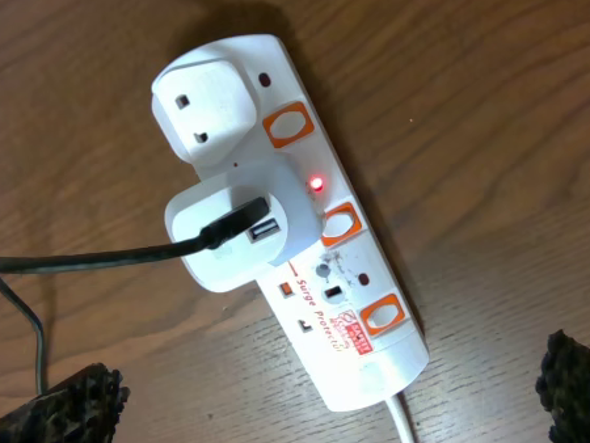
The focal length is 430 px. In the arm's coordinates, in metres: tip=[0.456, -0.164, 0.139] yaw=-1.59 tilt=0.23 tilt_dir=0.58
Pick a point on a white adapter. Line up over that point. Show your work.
White adapter: at (232, 108)
Spot straight below the gripper: (345, 242)
Error right in the picture ≈ -0.053 m
Error up in the picture ≈ 0.064 m
Picture right, in the arm's axes = (cos(yaw), sin(yaw)) = (cos(-1.59), sin(-1.59)) = (-0.019, -1.000)
Picture up, in the arm's axes = (-sin(yaw), cos(yaw)) = (1.000, -0.019)
Move = error right × picture right + error up × picture up = -0.053 × (-0.019, -1.000) + 0.064 × (1.000, -0.019) = (0.065, 0.052) m
Target = tip + move = (0.456, -0.164) + (0.065, 0.052) = (0.521, -0.112) m
Length of the move = √(0.065² + 0.052²) = 0.083 m
Lined up to begin with (within 0.02 m)? 0.083 ≥ 0.02, so no
